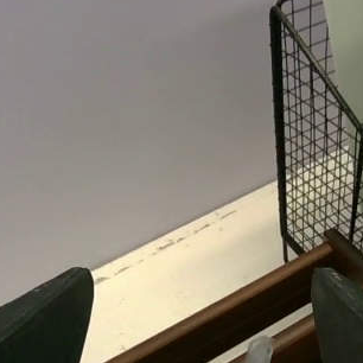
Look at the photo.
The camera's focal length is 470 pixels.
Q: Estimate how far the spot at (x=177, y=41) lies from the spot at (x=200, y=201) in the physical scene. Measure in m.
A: 0.160m
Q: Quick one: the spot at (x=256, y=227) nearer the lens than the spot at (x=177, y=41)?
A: no
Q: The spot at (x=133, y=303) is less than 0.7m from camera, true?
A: yes
